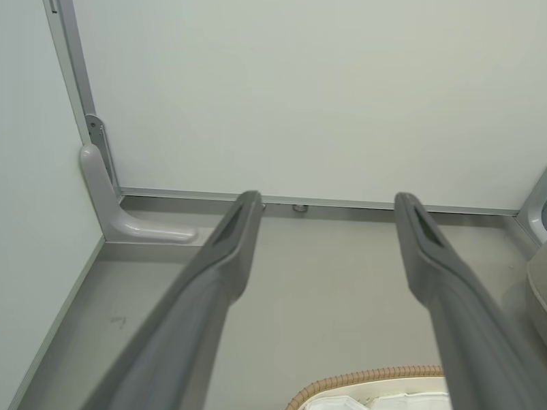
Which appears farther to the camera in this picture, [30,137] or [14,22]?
[30,137]

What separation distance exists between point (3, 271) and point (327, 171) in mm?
520

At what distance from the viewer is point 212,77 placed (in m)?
0.561

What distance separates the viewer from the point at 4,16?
33.1 centimetres

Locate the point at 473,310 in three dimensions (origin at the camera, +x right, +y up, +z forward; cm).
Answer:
(4.0, -2.1, 6.2)

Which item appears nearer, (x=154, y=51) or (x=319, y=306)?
(x=154, y=51)

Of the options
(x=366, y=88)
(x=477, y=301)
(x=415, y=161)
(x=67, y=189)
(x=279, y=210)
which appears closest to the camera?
(x=477, y=301)

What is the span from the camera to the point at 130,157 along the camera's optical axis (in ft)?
2.178

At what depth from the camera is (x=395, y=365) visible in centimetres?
53.8

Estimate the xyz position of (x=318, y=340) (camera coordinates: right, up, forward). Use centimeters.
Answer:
(7.8, -23.0, 56.9)

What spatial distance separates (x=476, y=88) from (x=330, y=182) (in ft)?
1.103

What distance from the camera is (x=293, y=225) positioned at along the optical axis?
0.782 m

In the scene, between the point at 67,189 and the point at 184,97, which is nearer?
the point at 67,189

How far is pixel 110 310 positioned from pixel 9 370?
0.661 feet

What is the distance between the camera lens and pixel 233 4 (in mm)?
488

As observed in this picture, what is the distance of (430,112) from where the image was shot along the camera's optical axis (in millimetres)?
595

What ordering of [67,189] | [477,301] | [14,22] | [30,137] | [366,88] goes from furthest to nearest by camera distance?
[366,88]
[67,189]
[30,137]
[14,22]
[477,301]

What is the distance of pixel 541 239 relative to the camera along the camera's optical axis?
0.696 metres

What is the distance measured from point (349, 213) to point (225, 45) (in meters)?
0.487

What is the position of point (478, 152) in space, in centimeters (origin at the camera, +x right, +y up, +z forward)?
(43.7, 11.2, 64.9)

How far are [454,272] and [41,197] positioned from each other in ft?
1.576

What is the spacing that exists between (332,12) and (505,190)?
576 millimetres

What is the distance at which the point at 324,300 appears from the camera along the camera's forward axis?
2.065ft
